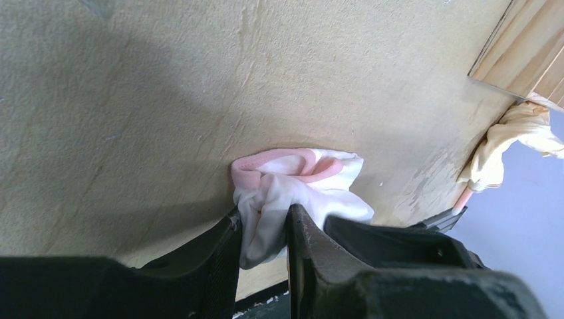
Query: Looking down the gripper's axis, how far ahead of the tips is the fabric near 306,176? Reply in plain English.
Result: Along where the gripper points, the separation between its tips and the fabric near 306,176 is 1.8cm.
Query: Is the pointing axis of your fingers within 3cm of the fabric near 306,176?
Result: yes
